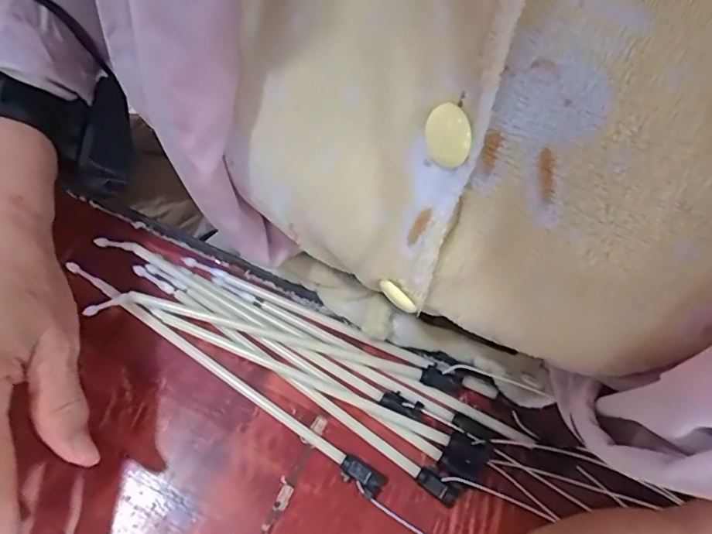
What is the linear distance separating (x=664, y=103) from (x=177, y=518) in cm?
28.9

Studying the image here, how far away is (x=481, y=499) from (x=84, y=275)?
27.0 cm

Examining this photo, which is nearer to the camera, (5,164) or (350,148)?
(350,148)

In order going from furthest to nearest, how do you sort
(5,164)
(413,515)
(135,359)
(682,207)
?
1. (135,359)
2. (413,515)
3. (5,164)
4. (682,207)

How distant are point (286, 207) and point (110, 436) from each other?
174mm

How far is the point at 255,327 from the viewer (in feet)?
1.094

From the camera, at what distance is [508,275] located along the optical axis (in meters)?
0.217

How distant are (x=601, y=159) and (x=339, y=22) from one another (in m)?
0.103

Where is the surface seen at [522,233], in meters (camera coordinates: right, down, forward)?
(0.060, -0.012, 0.205)

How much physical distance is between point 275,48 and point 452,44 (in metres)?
0.072

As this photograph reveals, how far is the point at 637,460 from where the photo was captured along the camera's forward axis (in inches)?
7.94

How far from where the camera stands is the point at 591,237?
0.190 metres

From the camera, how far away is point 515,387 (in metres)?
0.313

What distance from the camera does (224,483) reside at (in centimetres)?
30.5

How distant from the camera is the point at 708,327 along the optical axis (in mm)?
187

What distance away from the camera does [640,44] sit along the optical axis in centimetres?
16.3

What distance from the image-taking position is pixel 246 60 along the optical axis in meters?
0.225

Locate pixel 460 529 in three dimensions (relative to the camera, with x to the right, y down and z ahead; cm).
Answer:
(5.6, 14.1, 30.2)

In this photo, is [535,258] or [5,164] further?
[5,164]

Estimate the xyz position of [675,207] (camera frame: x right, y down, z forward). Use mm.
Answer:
(98, -18, 172)

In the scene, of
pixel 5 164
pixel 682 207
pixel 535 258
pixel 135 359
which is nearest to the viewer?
pixel 682 207

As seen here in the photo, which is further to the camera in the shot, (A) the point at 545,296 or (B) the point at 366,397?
(B) the point at 366,397

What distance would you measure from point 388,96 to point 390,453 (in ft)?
0.654
